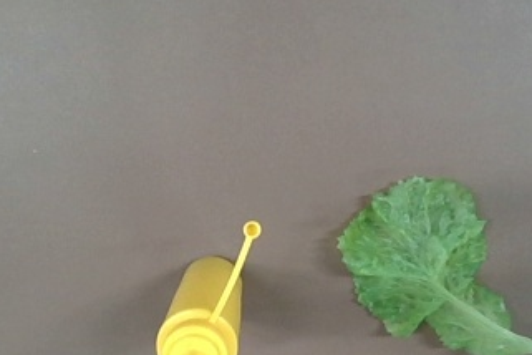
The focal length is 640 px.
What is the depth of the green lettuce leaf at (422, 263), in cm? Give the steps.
Physical size ~ 13.9 cm
Edge pixels: (389, 188), (460, 349)
Size in the image = sqrt((460 - 389)**2 + (349 - 188)**2) = 176 px
Depth = focal length * physical size / size in the image = 640 * 13.9 / 176 = 50.5 cm
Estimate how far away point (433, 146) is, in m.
0.493
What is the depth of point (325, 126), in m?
0.488
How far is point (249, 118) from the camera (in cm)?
48.5
